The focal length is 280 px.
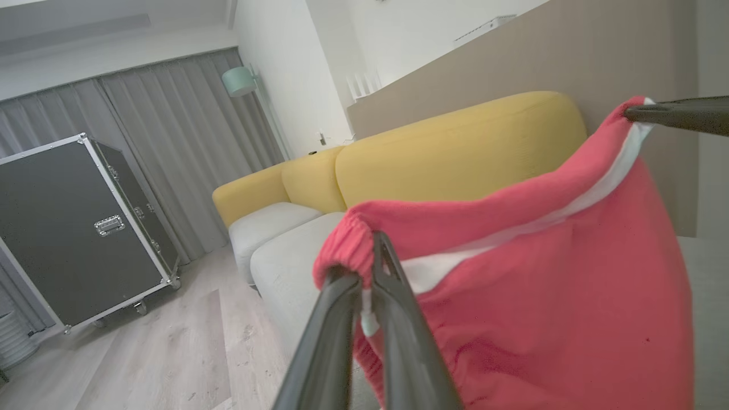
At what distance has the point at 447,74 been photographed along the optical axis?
1081 mm

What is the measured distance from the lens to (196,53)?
285.1 centimetres

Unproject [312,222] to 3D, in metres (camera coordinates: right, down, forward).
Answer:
(-0.274, 0.026, 1.455)

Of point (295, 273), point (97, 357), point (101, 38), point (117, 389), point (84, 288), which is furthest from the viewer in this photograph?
point (101, 38)

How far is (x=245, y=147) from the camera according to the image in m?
3.20

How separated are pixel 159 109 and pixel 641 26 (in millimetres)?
3546

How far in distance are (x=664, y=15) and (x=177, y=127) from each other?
3.52m

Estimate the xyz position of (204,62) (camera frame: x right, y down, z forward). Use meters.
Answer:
(-1.729, -1.682, 2.938)

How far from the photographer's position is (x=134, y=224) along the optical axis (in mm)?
1889

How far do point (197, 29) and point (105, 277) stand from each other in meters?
2.59

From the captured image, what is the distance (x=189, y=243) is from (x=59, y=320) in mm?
1340

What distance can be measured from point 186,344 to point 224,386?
0.55m

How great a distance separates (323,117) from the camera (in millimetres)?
2065

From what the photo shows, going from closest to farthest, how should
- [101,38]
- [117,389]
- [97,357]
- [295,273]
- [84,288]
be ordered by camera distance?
[295,273]
[117,389]
[97,357]
[84,288]
[101,38]

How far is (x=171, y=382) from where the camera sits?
1.17 meters

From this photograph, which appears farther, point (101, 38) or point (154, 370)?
point (101, 38)

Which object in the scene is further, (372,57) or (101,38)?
(101,38)

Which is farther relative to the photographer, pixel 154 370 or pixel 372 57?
pixel 372 57

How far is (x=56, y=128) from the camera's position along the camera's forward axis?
2.37 metres

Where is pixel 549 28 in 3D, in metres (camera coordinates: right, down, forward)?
(0.511, -0.524, 0.743)

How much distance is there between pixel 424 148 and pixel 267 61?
2.27 meters

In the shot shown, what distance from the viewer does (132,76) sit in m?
2.64

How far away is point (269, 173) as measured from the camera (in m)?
2.56
